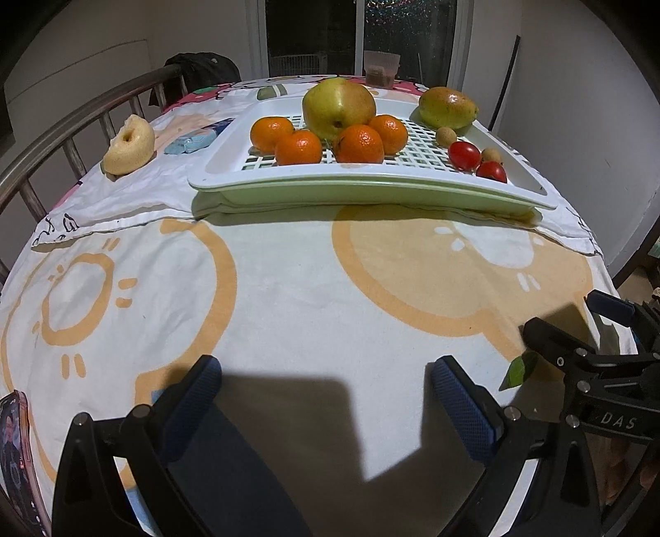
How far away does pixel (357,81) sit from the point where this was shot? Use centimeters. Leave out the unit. 55.1
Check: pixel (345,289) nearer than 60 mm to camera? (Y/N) N.
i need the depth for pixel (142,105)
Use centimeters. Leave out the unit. 47.4
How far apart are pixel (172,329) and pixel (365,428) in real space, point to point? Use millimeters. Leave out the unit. 109
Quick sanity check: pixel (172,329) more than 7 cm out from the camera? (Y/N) Y.
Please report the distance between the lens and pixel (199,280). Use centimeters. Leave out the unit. 13.8
